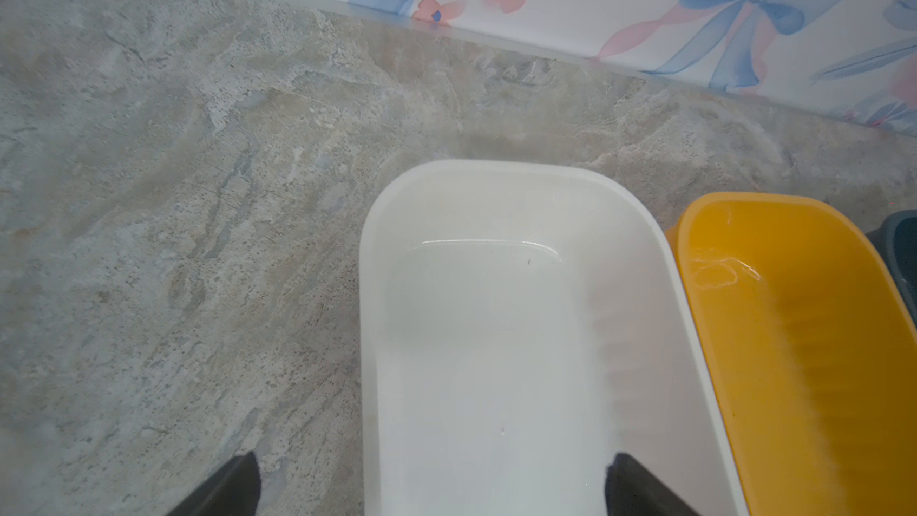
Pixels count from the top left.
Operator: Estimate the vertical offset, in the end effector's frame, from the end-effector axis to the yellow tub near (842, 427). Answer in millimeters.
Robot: 102 millimeters down.
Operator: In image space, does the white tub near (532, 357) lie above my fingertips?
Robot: Yes.
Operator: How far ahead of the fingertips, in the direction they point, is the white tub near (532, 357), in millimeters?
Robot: About 113 millimeters.
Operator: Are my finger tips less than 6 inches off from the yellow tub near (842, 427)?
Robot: No.
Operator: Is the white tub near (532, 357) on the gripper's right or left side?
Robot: Right.
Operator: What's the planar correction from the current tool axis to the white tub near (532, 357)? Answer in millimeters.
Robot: 64 millimeters right; 59 millimeters down.
